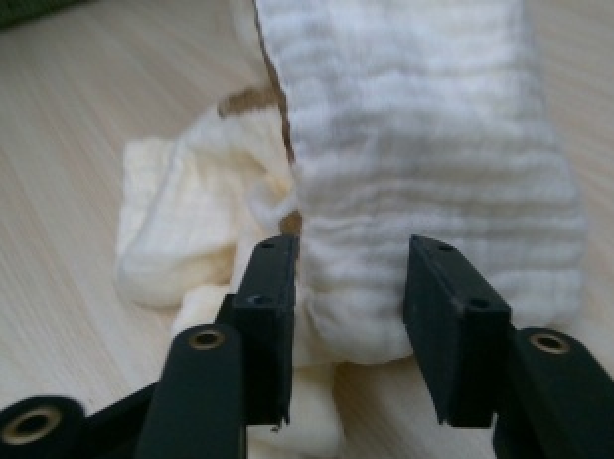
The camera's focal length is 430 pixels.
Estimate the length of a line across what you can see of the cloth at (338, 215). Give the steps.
Real span ≈ 13.9 cm
Opposite edges: (118, 280), (557, 151)
Apparent span = sqrt((557 - 118)^2 + (280 - 151)^2) = 458 px
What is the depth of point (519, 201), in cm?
9.7
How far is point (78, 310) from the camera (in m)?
0.153
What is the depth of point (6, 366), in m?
0.143
